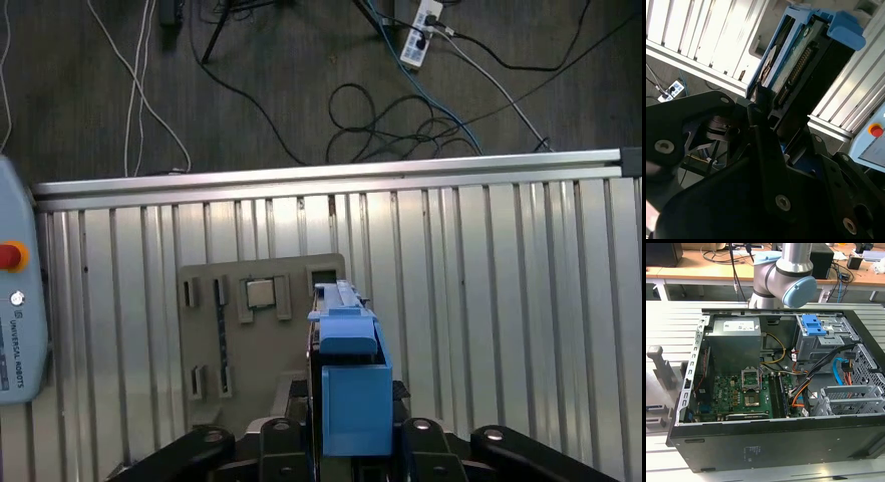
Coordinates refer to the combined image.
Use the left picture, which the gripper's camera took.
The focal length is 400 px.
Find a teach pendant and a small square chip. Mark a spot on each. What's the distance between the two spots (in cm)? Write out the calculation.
Teach pendant: at (16, 321), depth ~ 46.2 cm
Small square chip: at (261, 294), depth ~ 48.8 cm
Gap across the image ~ 28.6 cm
Depth gap = 48.8 - 46.2 = 2.6 cm
Straight-line distance = sqrt(gap across the image**2 + depth gap**2) = sqrt(28.6**2 + 2.6**2) = 28.7 cm
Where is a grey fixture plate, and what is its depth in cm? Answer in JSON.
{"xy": [217, 341], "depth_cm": 49.2}
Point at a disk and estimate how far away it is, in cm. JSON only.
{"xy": [354, 387], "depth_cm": 11.6}
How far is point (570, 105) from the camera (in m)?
1.380
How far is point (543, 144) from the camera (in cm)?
136.4
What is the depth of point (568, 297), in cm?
51.3
